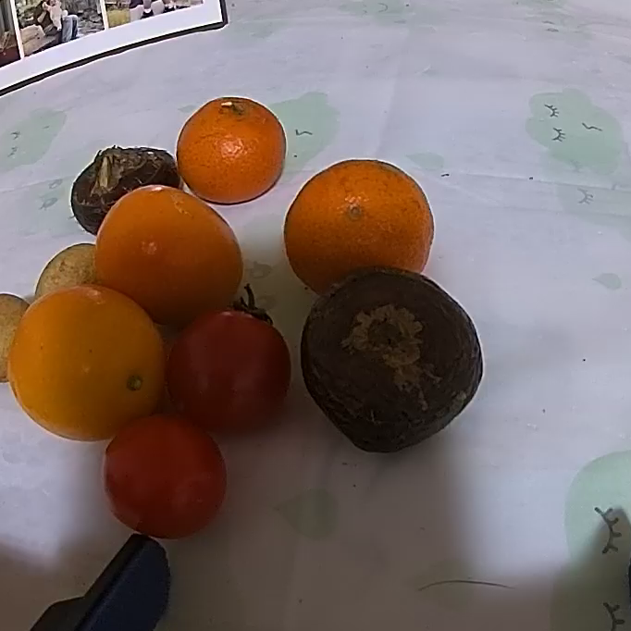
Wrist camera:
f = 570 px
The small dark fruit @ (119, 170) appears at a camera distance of one hundred seventy-one millimetres.
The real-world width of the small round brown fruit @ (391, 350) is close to thirty-eight millimetres.
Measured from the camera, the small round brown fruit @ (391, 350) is one hundred nineteen millimetres away.
